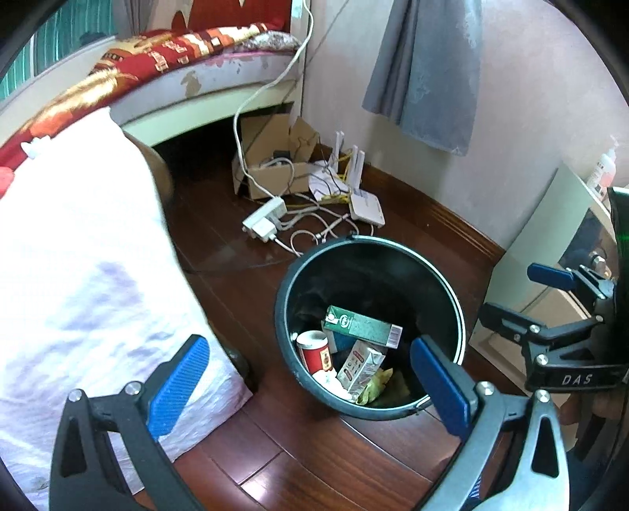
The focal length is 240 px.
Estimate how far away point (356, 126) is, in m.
0.76
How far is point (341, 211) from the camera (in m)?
0.74
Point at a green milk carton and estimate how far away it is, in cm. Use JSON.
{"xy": [363, 326], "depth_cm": 37.6}
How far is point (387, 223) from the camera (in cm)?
73.4
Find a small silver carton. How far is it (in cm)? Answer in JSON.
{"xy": [360, 367], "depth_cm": 36.9}
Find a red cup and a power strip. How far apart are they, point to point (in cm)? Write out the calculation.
Red cup: pixel (316, 352), depth ≈ 37.9 cm
Power strip: pixel (265, 219), depth ≈ 62.9 cm
Difference in the image plane ≈ 29.5 cm
Depth difference = 62.9 − 37.9 = 25.0 cm
Straight-line distance = √(difference in the image plane² + depth difference²) = √(29.5² + 25.0²) = 38.7 cm
